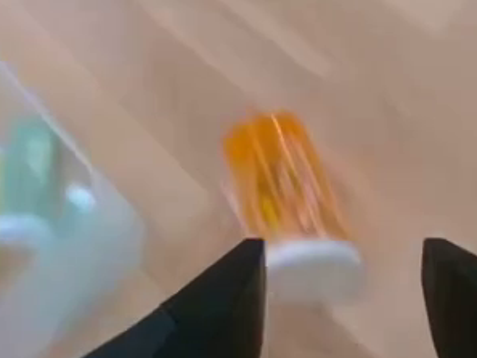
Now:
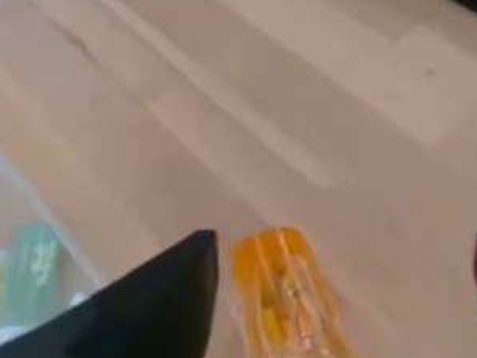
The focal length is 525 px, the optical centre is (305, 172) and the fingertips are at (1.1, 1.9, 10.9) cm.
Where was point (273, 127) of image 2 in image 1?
[269, 15]
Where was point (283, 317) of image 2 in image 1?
[279, 199]
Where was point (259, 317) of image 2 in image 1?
[254, 199]
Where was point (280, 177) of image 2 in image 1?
[276, 66]
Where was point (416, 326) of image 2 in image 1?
[414, 211]
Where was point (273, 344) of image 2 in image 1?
[270, 224]
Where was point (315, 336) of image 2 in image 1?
[312, 218]
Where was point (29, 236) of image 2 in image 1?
[25, 134]
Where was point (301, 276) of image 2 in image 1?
[297, 162]
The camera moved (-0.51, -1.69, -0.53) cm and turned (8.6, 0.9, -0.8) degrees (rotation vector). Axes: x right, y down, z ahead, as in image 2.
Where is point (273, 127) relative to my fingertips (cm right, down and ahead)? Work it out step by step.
Same point in image 1: (269, 15)
Lens distortion: small
Corrected for the turn = (269, 15) rotated by (-8.6, -0.9, 0.8) degrees = (264, 97)
Shift in y = 97 - 127 = -30 px
Pixels from centre = 97 - 172 = -75 px
Depth = (focal length * move down - pixels from centre * move ahead) / shift = (525 * (-1.69) - (-75) * (-0.53)) / (-30) = (-887.25 - 39.75) / (-30) = -927 / (-30) = 30.9 cm
Right of the camera = (x - centre x) * depth / focal length = (273 - 305) * 30.9 / 525 = -1.9 cm
Down from the camera = (y - centre y) * depth / focal length = (127 - 172) * 30.9 / 525 = -2.6 cm
Offset = (right, down, depth) - fingertips = (-1.9, -2.6, 30.9) - (1.1, 1.9, 10.9) = (-3.0, -4.5, 20.0) cm
Between the fingers? no
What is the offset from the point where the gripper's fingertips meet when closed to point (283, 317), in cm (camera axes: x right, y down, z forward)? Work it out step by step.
Same point in image 1: (279, 199)
Lens distortion: small
Corrected for the turn = (279, 199) rotated by (-8.6, -0.9, 0.8) degrees = (269, 279)
Shift in y = 279 - 317 = -38 px
Pixels from centre = 279 - 172 = 107 px
Depth = (focal length * move down - pixels from centre * move ahead) / shift = (525 * (-1.69) - 107 * (-0.53)) / (-38) = (-887.25 - (-56.71)) / (-38) = -830.54 / (-38) = 21.9 cm
Right of the camera = (x - centre x) * depth / focal length = (283 - 305) * 21.9 / 525 = -0.9 cm
Down from the camera = (y - centre y) * depth / focal length = (317 - 172) * 21.9 / 525 = 6.0 cm
Offset = (right, down, depth) - fingertips = (-0.9, 6.0, 21.9) - (1.1, 1.9, 10.9) = (-2.0, 4.1, 11.0) cm
Between the fingers? no
